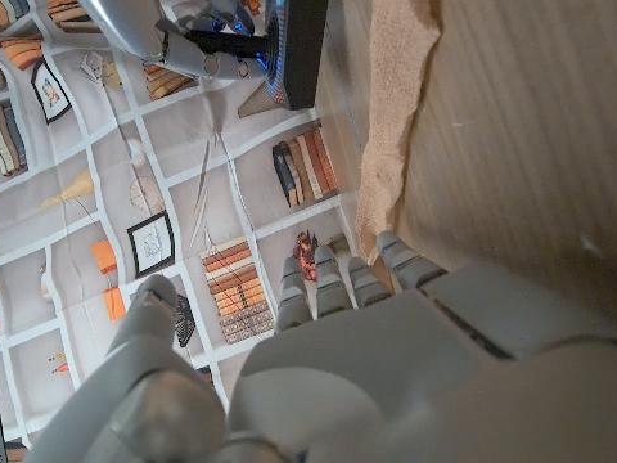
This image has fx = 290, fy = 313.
Please tell me the depth of the spot at pixel (509, 41) as seen from the camera. -> About 9.4 centimetres from the camera.
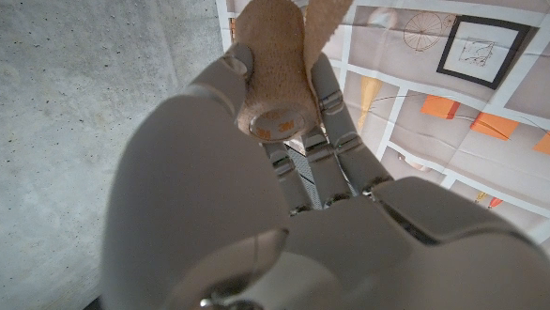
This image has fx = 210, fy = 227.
Please tell me the depth of the spot at pixel (305, 80) as seen from the camera. -> About 12.4 centimetres from the camera.
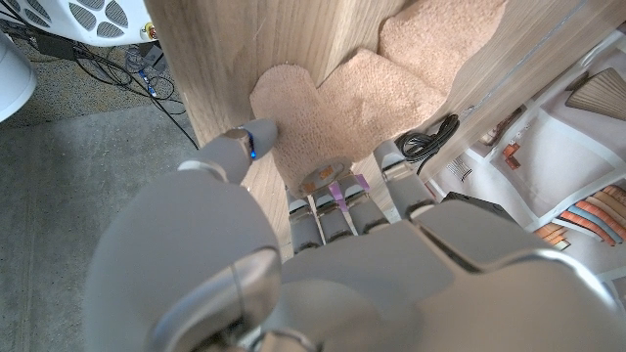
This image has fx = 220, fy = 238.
Please tell me the depth of the spot at pixel (229, 47) as seen from the camera. -> About 13.0 centimetres from the camera.
